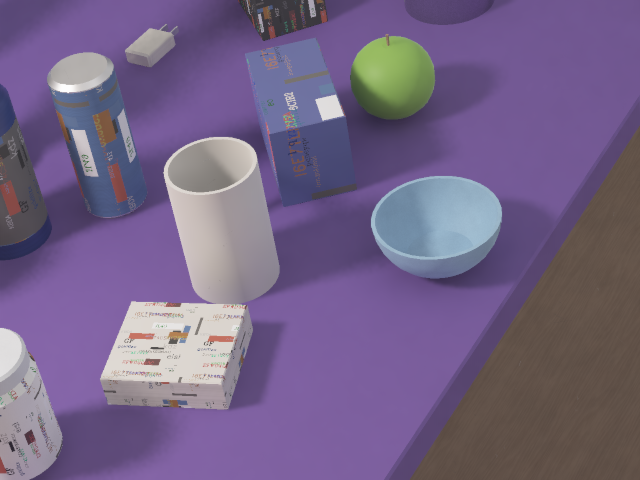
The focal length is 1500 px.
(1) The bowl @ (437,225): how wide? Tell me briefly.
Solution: 9.6 cm
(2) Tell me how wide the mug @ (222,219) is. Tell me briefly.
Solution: Just about 6.7 cm.
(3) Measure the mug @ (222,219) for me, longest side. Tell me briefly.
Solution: 12.6 cm.
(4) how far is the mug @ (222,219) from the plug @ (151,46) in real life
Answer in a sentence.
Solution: That's roughly 37.4 cm.
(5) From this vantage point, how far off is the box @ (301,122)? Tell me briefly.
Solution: About 117.9 cm from the camera.
